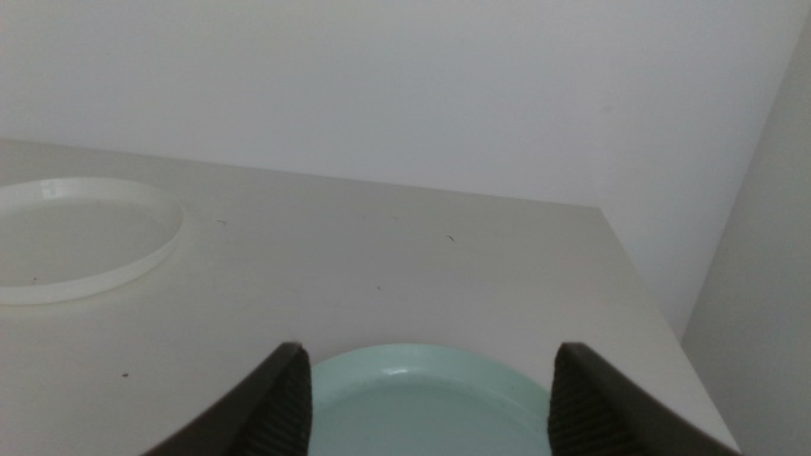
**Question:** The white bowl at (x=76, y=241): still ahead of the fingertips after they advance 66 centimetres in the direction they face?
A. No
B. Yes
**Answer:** A. No

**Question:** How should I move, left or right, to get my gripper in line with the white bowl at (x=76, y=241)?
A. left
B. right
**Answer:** A. left

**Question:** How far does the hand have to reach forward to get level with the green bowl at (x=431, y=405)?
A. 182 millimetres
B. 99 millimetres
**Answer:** A. 182 millimetres

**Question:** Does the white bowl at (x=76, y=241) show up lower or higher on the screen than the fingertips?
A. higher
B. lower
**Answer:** A. higher

